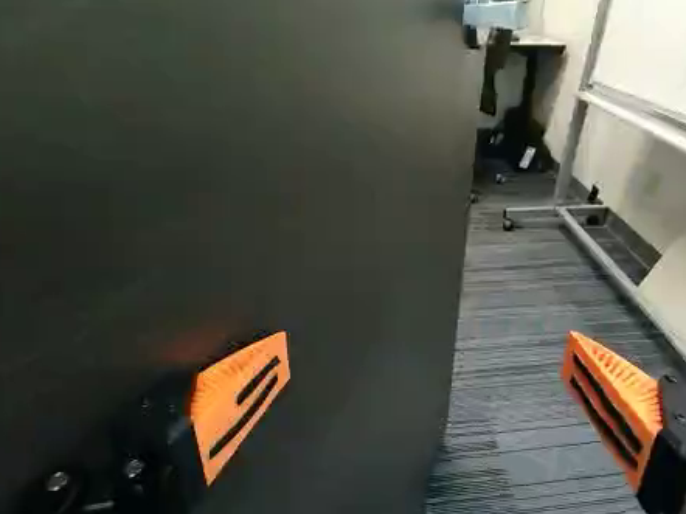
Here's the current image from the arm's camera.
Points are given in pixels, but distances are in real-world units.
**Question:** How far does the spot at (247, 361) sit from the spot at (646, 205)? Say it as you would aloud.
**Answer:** One hundred eighty-nine centimetres.

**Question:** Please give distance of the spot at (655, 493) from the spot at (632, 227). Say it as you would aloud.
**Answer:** One hundred ninety-two centimetres.

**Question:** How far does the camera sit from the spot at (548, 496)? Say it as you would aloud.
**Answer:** Eighty-one centimetres.

